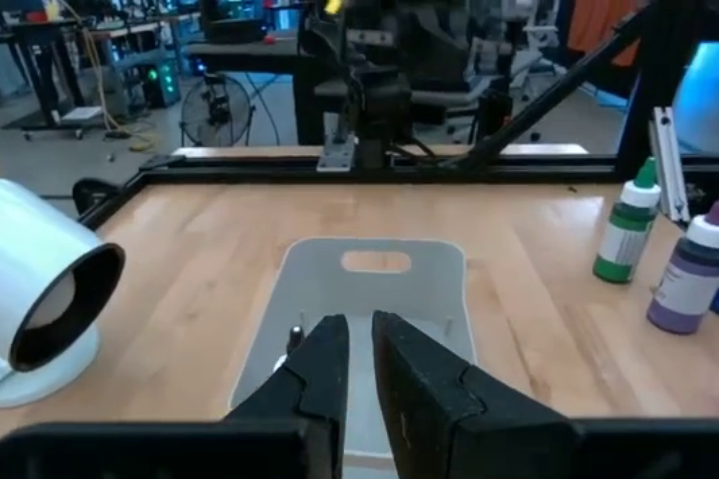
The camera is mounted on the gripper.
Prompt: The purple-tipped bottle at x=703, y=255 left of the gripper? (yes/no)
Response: no

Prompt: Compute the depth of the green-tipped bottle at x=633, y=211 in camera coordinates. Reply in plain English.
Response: 38.6cm or so.

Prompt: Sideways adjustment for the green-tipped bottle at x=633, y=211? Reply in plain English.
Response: Something like 27.3cm to the right.

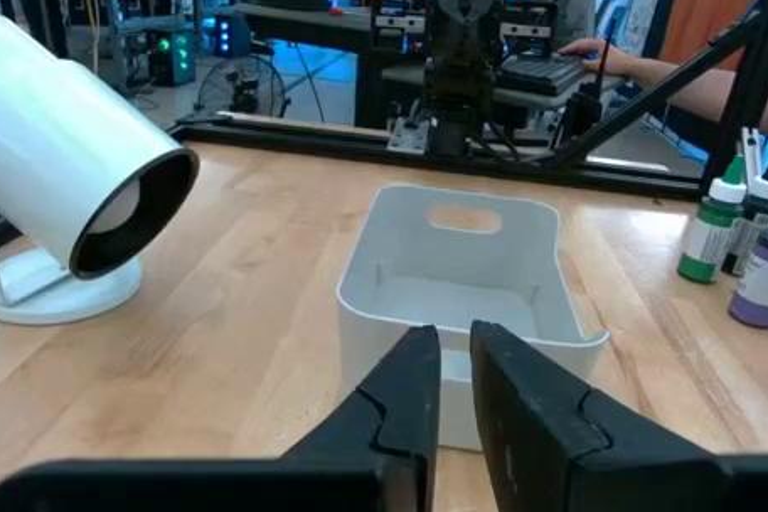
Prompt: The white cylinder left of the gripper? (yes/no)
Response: yes

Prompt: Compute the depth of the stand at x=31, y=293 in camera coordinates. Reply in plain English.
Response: 37.2cm or so.

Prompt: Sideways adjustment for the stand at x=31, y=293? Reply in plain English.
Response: Something like 26.4cm to the left.

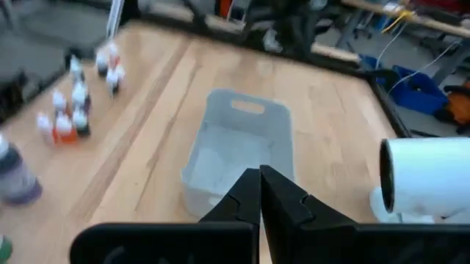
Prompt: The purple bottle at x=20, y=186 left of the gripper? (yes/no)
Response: yes

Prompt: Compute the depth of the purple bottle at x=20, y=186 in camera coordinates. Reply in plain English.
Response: 26.8cm or so.

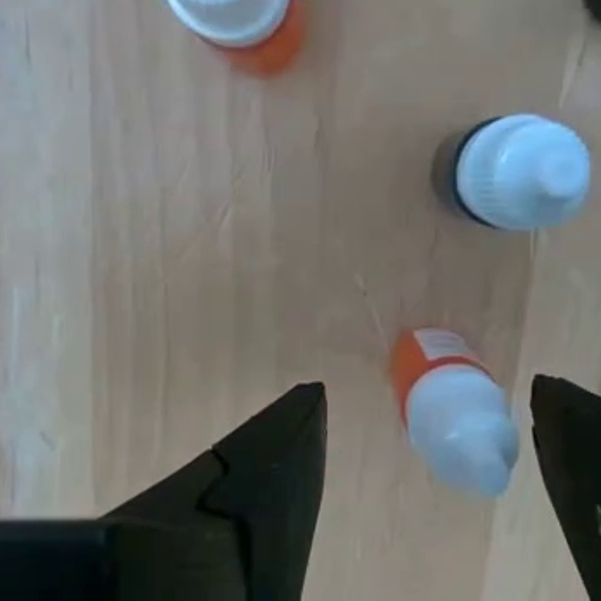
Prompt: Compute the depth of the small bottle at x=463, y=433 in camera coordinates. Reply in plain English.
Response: 8.5cm or so.

